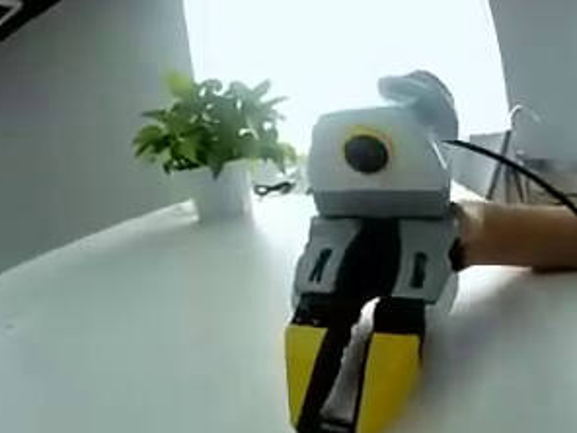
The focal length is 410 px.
(1) Which one is more distant from the lens: the potted plant at 213,137 or point 501,61?
Solution: point 501,61
(2) Which is the more faraway one, point 47,69 or point 412,47?
Solution: point 47,69
(3) Estimate the real-world distance between point 412,47 and the potted plant at 213,137. (in feet)
Solution: about 5.6 ft
